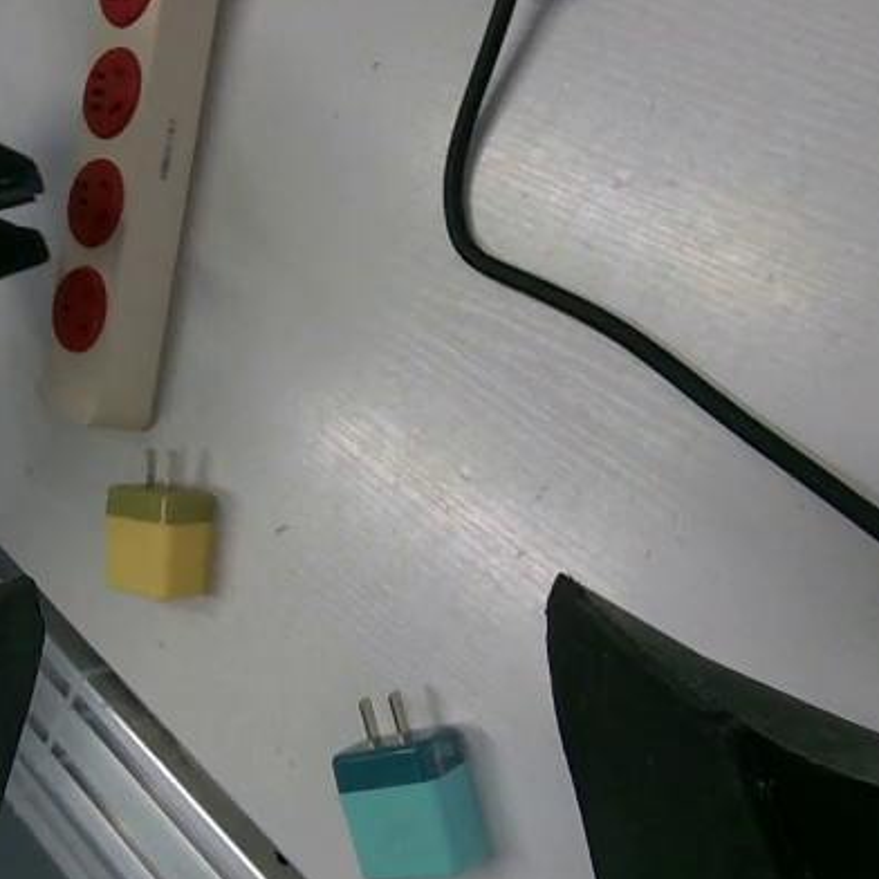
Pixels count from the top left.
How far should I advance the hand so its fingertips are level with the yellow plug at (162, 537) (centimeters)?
13 centimeters
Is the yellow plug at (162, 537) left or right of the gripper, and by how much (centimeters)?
6 centimeters to the left
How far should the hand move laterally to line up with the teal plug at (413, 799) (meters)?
0.04 meters to the right
